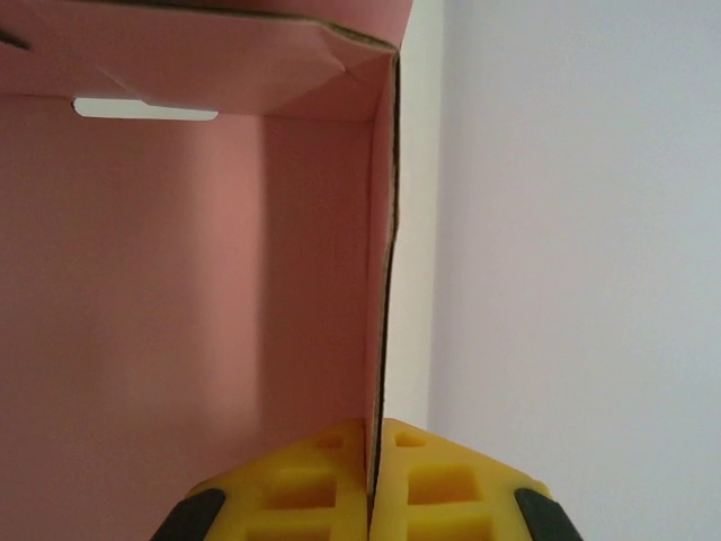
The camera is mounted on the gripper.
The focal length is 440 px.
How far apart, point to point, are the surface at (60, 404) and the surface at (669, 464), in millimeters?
607 mm
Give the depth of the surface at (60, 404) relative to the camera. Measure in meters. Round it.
0.12 m
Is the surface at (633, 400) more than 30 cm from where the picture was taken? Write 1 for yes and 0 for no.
1
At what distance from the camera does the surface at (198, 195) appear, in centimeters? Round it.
12 cm
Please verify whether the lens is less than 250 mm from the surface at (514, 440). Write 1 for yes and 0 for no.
0
